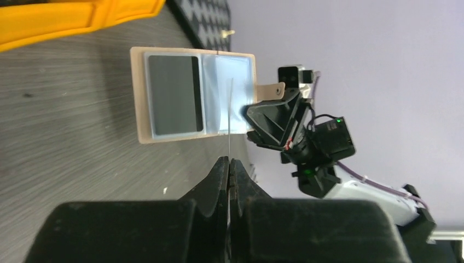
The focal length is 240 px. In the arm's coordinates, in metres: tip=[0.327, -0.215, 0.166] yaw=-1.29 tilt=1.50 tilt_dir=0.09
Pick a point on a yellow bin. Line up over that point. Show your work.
Yellow bin: pixel (39, 22)
Going straight down, the gripper lands at: (55, 184)
Error right in the picture ~ -0.078 m
Error up in the picture ~ 0.087 m
Picture right, in the arm's axes = (cos(yaw), sin(yaw)) = (cos(-1.29), sin(-1.29)) = (0.277, -0.961)
Picture up, in the arm's axes = (-sin(yaw), cos(yaw)) = (0.961, 0.277)
Move = error right * picture right + error up * picture up = -0.078 * (0.277, -0.961) + 0.087 * (0.961, 0.277) = (0.062, 0.099) m
Goal = tip + move = (0.327, -0.215) + (0.062, 0.099) = (0.389, -0.116) m
Length of the move = sqrt(0.062**2 + 0.099**2) = 0.117 m
Lined up before the move (within 0.02 m)? 0.117 >= 0.02, so no
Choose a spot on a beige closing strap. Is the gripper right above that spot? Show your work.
Beige closing strap: pixel (270, 92)
Going straight down, the gripper lands at: (55, 184)
Error right in the picture ~ 0.124 m
Error up in the picture ~ 0.142 m
Picture right, in the arm's axes = (cos(yaw), sin(yaw)) = (cos(-1.29), sin(-1.29)) = (0.277, -0.961)
Picture up, in the arm's axes = (-sin(yaw), cos(yaw)) = (0.961, 0.277)
Move = error right * picture right + error up * picture up = 0.124 * (0.277, -0.961) + 0.142 * (0.961, 0.277) = (0.171, -0.080) m
Goal = tip + move = (0.327, -0.215) + (0.171, -0.080) = (0.498, -0.295) m
Length of the move = sqrt(0.171**2 + (-0.080)**2) = 0.189 m
Lined up (within 0.02 m)? 0.189 >= 0.02, so no
